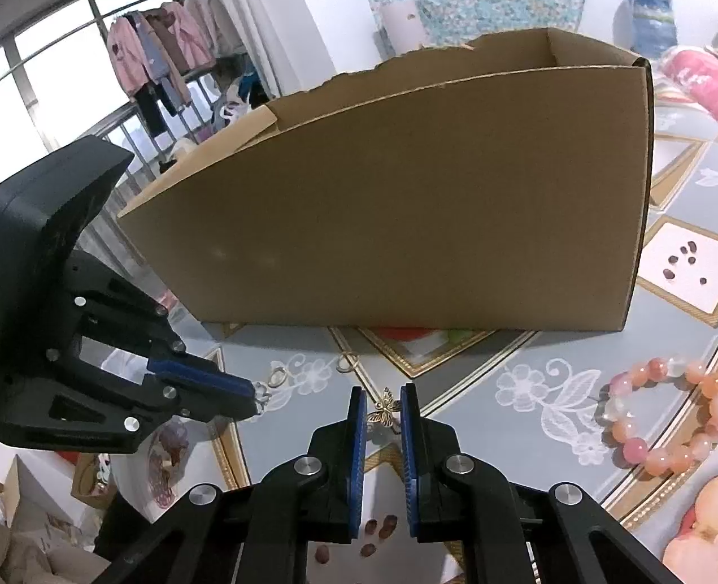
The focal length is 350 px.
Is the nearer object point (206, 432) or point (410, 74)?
point (206, 432)

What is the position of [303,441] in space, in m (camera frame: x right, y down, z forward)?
(-0.028, 0.071, 0.155)

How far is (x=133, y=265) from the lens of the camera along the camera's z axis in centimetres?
209.8

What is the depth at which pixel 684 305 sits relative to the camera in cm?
11.1

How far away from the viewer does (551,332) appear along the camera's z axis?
141mm

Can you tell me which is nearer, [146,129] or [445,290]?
[445,290]

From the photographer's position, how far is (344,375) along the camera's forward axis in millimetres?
175

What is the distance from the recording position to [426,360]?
0.160m

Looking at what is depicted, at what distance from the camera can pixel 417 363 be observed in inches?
6.35

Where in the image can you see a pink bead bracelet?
[668,412]

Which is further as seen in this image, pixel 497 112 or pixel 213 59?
pixel 213 59

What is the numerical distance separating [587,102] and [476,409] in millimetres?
120

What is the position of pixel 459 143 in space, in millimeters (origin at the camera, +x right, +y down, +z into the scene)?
(29, -44, 93)

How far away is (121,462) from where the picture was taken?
0.202 metres

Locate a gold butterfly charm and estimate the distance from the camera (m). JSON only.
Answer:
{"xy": [385, 415], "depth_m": 0.147}

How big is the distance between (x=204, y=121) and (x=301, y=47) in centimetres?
111.0

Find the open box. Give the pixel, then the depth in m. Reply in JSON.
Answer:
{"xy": [408, 197], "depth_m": 0.116}

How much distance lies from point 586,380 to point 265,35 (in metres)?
1.924

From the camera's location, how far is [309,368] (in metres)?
0.188
